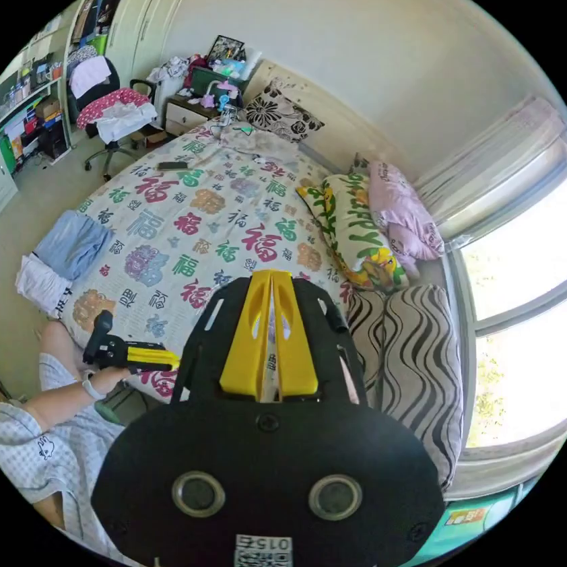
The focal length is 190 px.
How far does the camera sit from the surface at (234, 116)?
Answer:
1.238 metres.
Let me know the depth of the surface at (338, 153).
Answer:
1.610 metres.
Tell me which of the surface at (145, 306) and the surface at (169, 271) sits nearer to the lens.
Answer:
The surface at (145, 306).
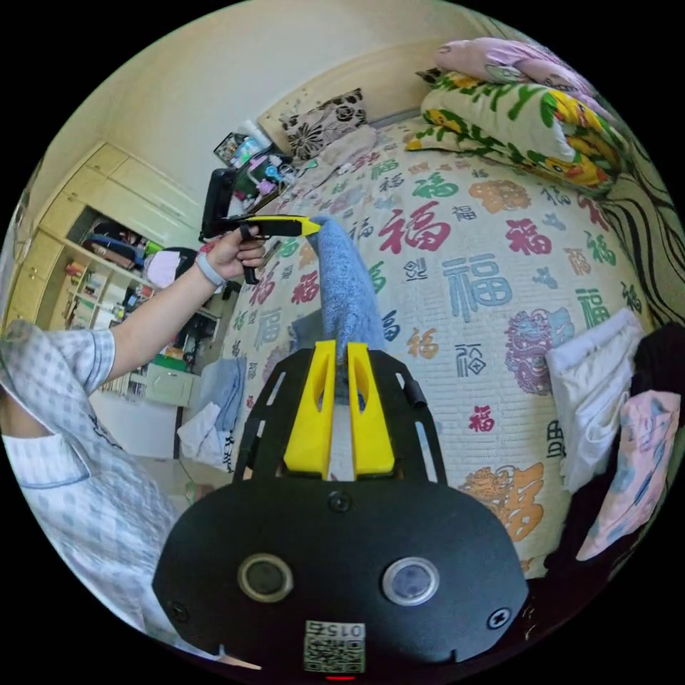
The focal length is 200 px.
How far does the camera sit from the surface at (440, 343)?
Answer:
0.368 metres.
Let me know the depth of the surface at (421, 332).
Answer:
0.396 metres.
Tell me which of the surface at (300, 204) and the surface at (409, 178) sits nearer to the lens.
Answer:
The surface at (409, 178).
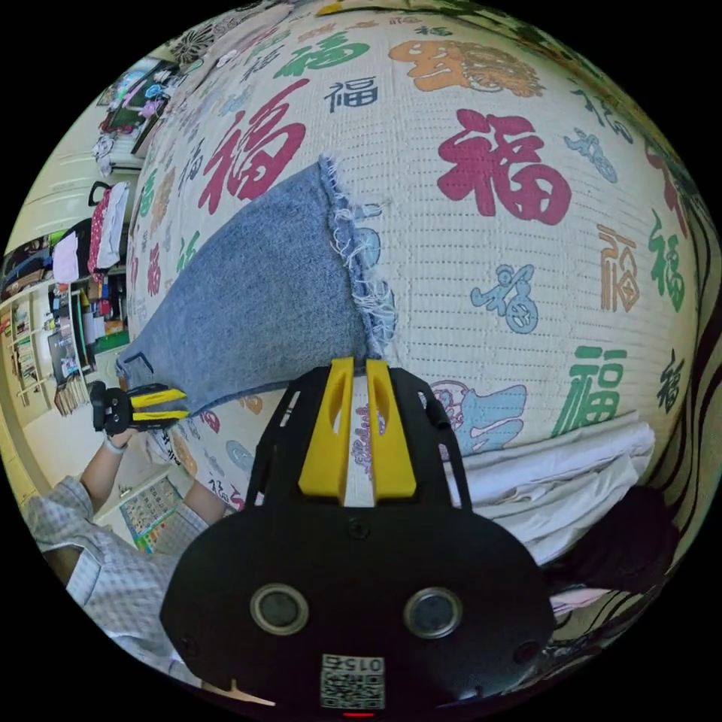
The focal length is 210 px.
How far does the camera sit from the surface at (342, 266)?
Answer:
0.173 metres.
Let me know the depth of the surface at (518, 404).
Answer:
0.156 metres.
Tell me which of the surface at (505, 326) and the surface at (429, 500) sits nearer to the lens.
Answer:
The surface at (429, 500).
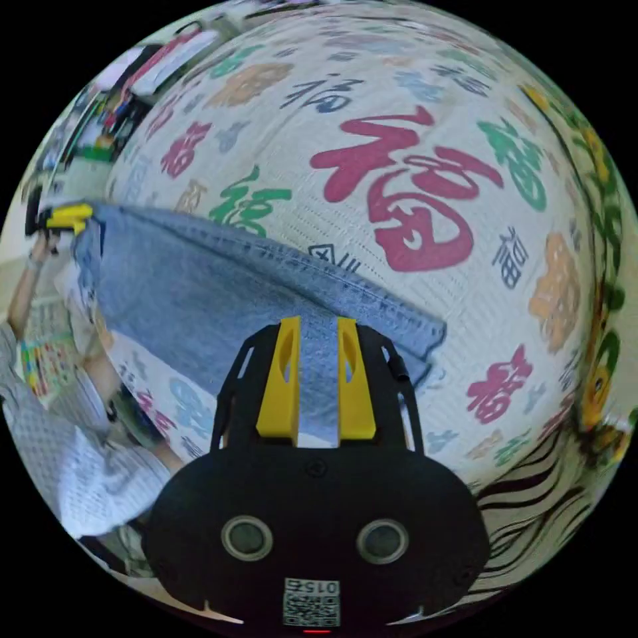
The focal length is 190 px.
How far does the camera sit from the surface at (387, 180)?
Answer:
0.156 metres.
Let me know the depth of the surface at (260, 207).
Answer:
0.185 metres.
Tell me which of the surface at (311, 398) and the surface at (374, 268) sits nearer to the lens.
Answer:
The surface at (374, 268).
